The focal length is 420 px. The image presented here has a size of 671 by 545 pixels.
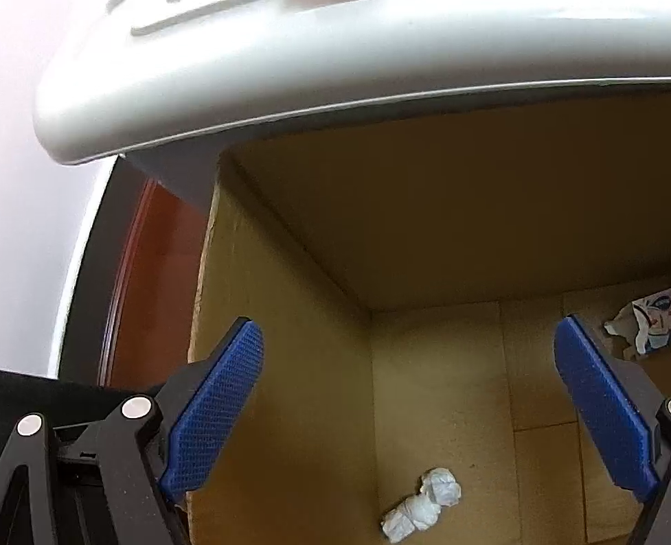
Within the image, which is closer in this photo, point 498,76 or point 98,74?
point 498,76

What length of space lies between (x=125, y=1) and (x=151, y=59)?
0.130 meters

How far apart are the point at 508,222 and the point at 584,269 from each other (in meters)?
0.140

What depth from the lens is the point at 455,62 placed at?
126 millimetres

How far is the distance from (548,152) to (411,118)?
7.4cm

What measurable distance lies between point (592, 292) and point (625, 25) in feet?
1.134

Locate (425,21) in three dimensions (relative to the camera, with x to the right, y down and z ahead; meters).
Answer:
(0.029, -0.087, 0.125)

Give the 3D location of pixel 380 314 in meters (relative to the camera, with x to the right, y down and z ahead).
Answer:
(0.048, 0.046, 0.455)

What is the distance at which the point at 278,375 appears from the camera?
0.238 m

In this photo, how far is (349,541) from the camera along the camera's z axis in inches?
11.79

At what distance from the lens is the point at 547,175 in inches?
7.90

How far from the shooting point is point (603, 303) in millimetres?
376

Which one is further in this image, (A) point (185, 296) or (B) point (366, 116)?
(A) point (185, 296)

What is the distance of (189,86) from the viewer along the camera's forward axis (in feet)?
0.506

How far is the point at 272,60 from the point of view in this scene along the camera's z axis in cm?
14.2

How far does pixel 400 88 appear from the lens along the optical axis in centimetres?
13.7

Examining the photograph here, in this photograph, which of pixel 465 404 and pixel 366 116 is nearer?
pixel 366 116

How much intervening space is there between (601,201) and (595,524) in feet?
1.080

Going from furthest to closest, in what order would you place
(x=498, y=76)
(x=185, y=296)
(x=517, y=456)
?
(x=185, y=296), (x=517, y=456), (x=498, y=76)

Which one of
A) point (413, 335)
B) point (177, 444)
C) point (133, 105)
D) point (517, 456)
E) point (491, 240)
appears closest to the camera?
point (177, 444)

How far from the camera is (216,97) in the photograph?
0.153 meters

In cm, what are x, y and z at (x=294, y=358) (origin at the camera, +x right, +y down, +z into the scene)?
(-2.7, 5.5, 26.3)

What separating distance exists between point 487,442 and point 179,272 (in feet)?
1.533
